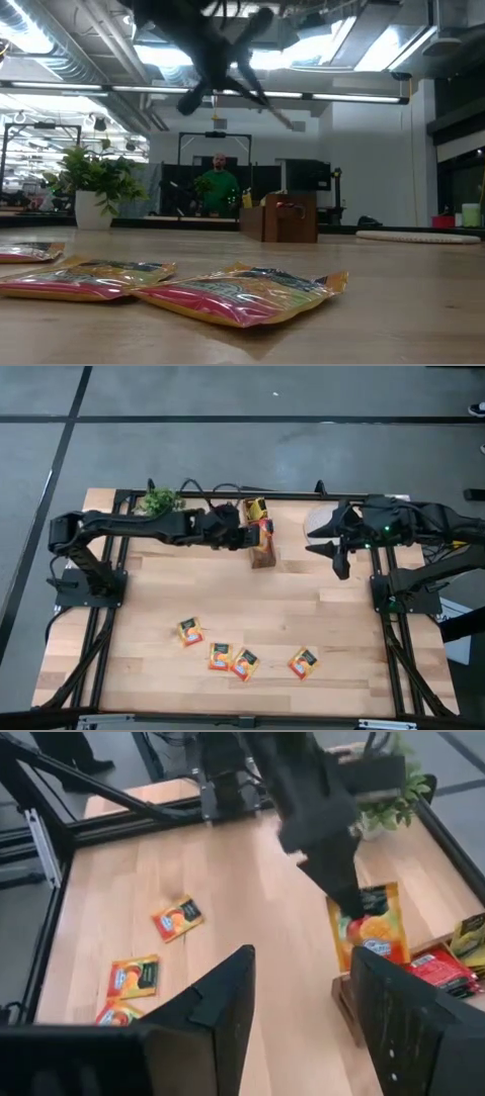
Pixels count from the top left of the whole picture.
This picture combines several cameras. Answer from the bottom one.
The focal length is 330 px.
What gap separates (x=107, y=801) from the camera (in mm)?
819

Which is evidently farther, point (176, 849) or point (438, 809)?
point (438, 809)

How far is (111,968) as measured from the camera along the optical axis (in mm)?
539

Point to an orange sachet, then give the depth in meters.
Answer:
(368, 930), 0.298 meters

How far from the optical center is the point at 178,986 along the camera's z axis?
1.651 feet

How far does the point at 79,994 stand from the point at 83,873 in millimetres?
273

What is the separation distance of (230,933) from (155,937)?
0.125 meters

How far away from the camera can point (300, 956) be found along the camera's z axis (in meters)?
0.496

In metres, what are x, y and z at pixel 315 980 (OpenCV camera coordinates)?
(0.106, 0.096, 0.468)

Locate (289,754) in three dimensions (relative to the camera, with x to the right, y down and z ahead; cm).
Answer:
(3.9, -13.1, 26.6)

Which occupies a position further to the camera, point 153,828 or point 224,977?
point 153,828

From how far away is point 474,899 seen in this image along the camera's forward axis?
492 millimetres

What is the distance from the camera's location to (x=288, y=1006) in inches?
17.84

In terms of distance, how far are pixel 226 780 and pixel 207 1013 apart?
66.7 centimetres

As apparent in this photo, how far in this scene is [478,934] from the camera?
16.31 inches

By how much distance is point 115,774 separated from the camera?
241.1 centimetres

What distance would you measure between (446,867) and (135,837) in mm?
620
